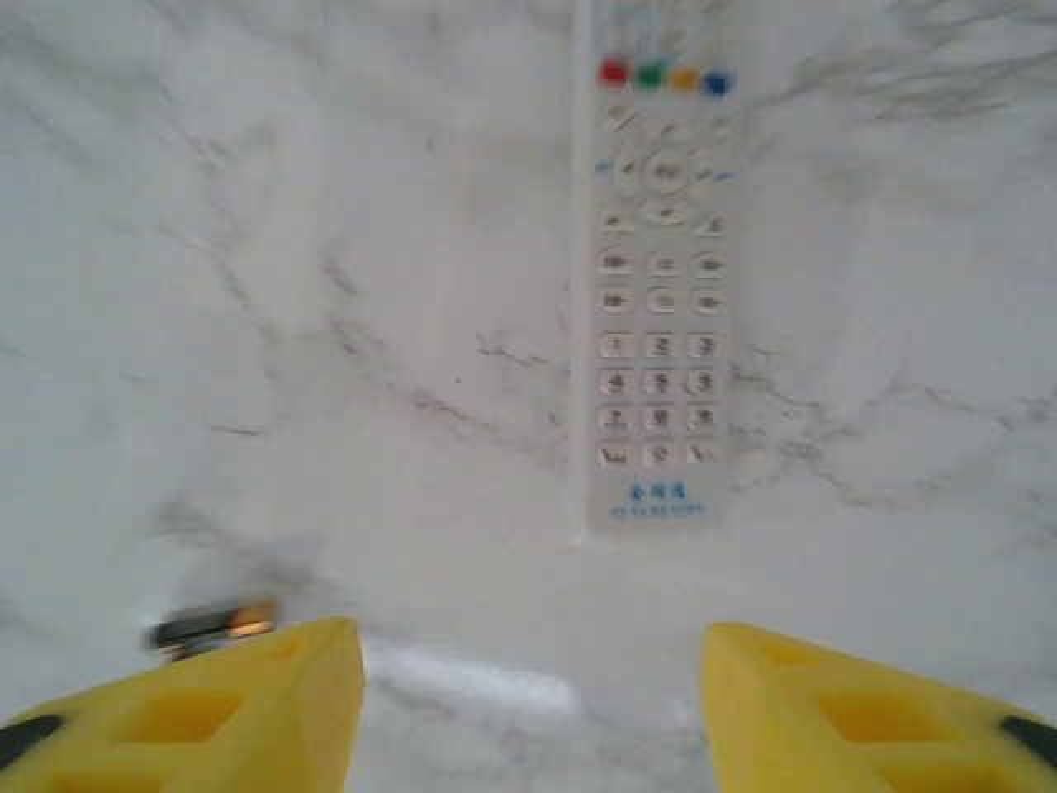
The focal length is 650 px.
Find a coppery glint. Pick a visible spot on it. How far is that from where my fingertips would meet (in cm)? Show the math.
Where the fingertips would meet: pixel (532, 652), depth ≈ 9.3 cm
Coppery glint: pixel (217, 625), depth ≈ 21.7 cm
Ahead = object depth - fingertip depth = 21.7 - 9.3 = 12.4 cm
Right of the fingertips ≈ -10.5 cm
Down from the fingertips ≈ 3.9 cm
Distance = √(ahead² + right² + down²) = √(12.4² + (-10.5)² + 3.9²) = 16.7 cm
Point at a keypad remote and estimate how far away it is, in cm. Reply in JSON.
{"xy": [661, 281], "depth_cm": 18.8}
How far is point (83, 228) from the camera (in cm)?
21.1
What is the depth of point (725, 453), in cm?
19.8
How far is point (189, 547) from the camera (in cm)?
22.3
